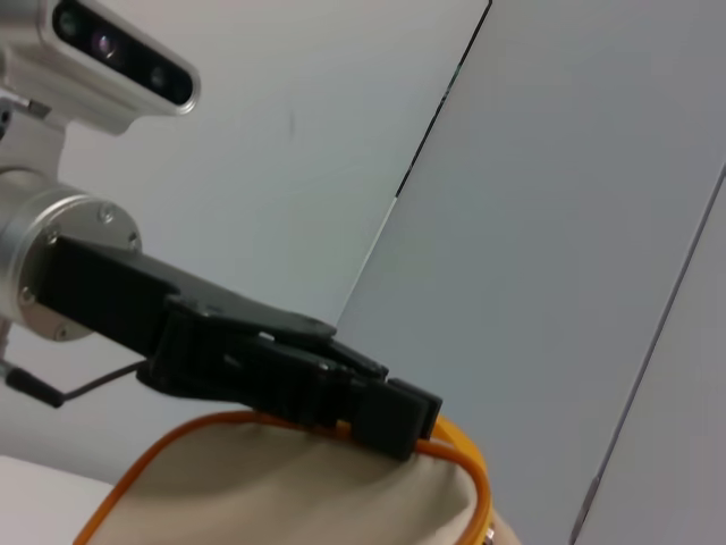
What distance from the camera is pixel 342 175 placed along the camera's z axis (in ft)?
2.74

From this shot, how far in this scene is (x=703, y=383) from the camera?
0.49 m

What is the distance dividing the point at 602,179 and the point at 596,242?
0.07 m

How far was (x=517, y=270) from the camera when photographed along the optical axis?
0.66m

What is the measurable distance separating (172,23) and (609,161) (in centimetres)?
44.5

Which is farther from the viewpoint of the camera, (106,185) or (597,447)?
(106,185)

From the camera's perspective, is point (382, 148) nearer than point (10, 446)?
No

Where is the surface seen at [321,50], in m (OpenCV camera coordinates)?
(-0.056, -0.255, 0.788)

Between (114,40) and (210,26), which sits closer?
(114,40)

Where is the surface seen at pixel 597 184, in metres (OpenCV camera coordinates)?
(0.209, -0.083, 0.637)

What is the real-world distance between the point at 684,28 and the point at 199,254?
531 millimetres

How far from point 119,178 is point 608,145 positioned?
47.5 centimetres

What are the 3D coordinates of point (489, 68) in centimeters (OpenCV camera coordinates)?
(14.5, -25.2, 84.6)

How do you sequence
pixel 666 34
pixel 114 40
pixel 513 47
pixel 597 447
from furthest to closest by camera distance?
pixel 513 47, pixel 666 34, pixel 597 447, pixel 114 40

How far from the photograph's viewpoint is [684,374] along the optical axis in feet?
1.65

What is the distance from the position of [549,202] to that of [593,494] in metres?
0.28

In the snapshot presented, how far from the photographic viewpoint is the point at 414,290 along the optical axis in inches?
30.14

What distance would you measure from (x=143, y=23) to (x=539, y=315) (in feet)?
1.54

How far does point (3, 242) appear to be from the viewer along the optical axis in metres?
0.21

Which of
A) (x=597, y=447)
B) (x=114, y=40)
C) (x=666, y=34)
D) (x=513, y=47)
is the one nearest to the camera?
(x=114, y=40)

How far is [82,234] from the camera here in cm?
22.4

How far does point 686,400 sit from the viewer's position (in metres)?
0.49

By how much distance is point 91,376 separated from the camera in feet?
2.33
